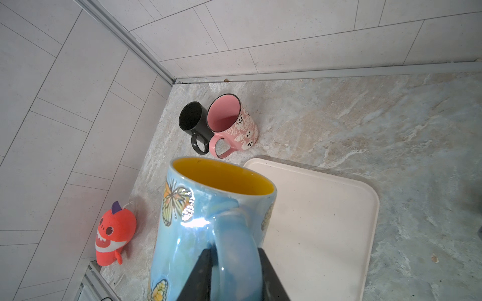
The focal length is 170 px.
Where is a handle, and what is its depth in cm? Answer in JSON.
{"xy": [236, 249], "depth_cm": 7.6}
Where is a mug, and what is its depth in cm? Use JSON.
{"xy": [218, 198], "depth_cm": 9.5}
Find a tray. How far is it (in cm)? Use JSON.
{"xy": [318, 240], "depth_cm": 31.9}
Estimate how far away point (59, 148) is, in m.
0.500
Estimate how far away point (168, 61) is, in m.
0.631
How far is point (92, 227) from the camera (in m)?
0.608
